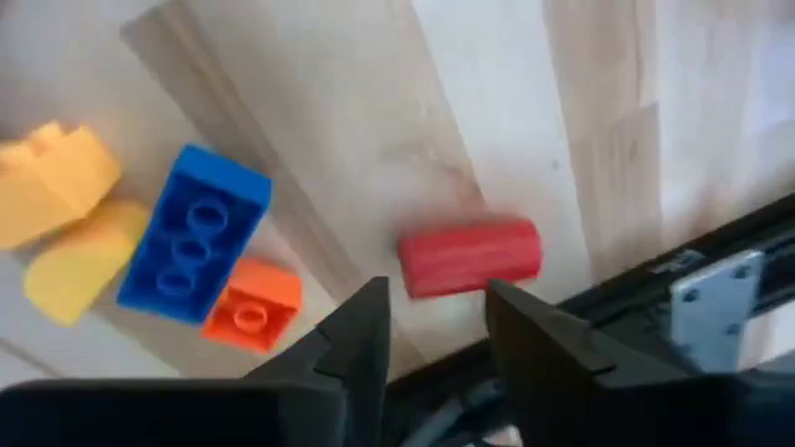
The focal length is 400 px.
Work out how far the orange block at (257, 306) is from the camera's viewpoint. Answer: 165 millimetres
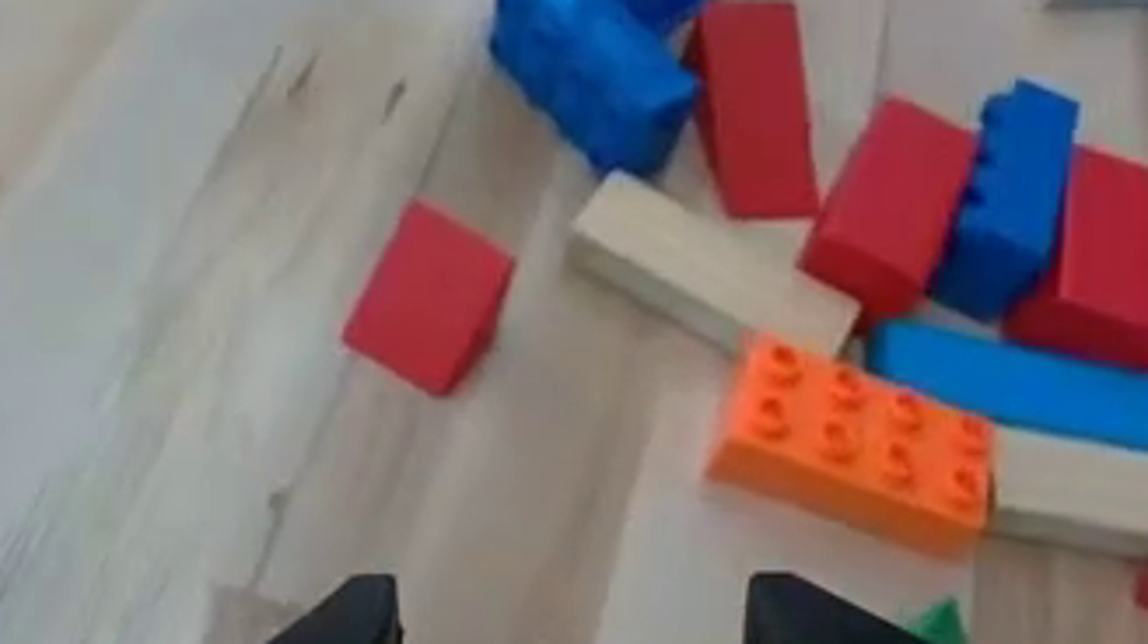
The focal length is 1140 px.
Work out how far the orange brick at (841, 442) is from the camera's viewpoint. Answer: 267 millimetres
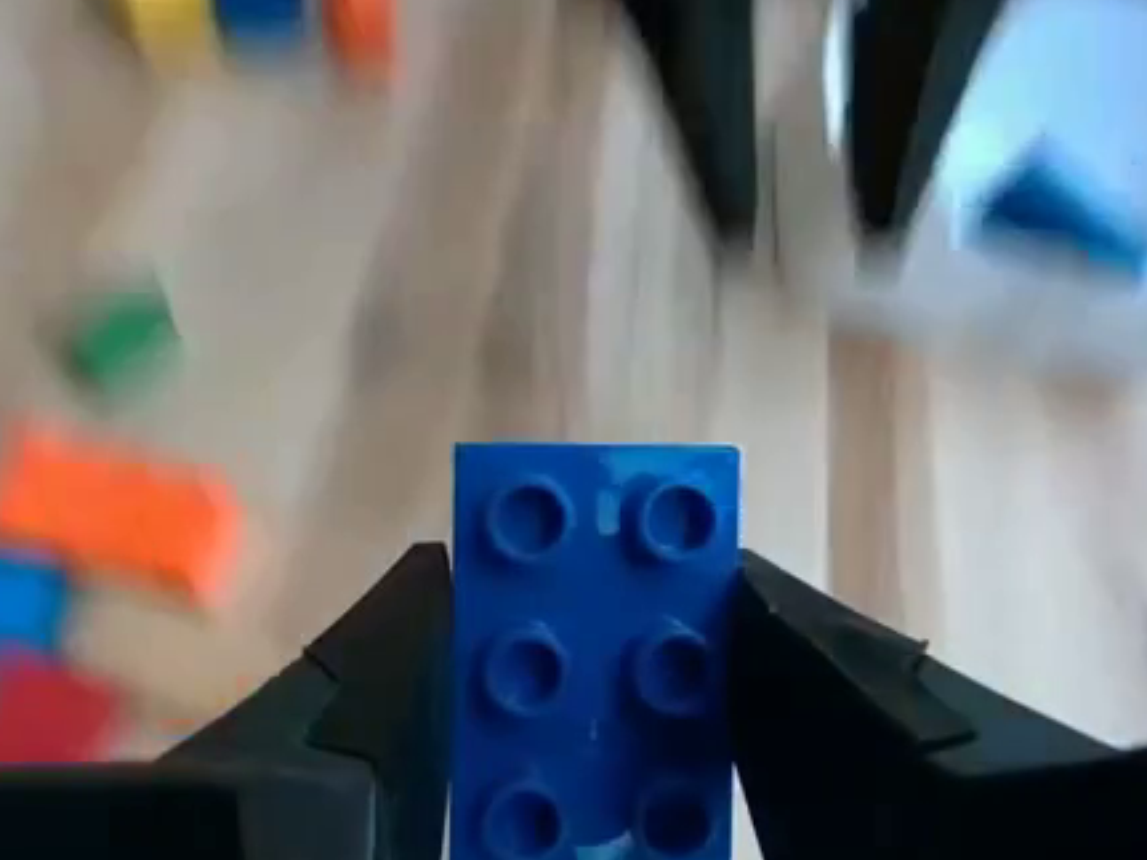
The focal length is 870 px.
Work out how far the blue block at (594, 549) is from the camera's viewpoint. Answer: 95 millimetres
